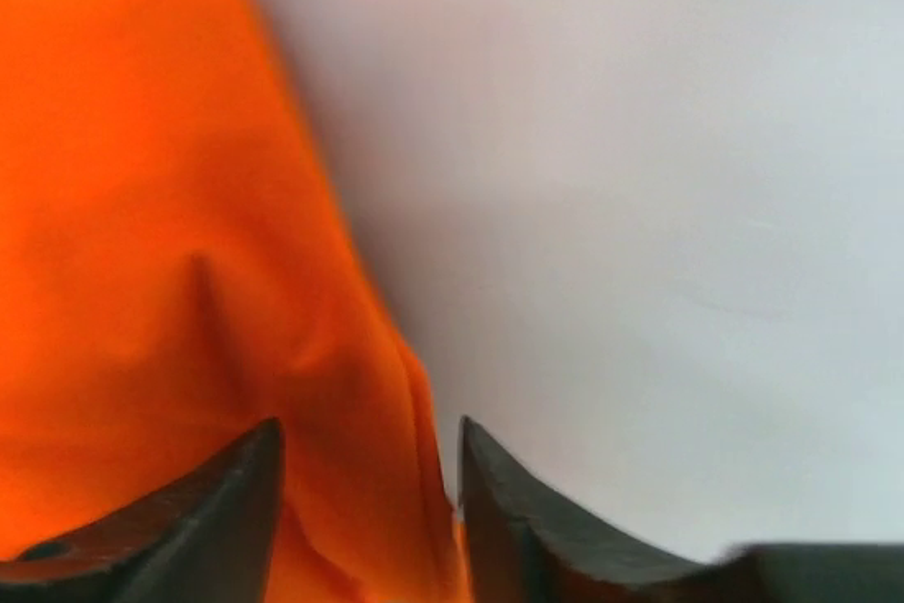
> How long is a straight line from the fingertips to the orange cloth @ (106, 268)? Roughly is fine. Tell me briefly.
Looks like 7 cm.
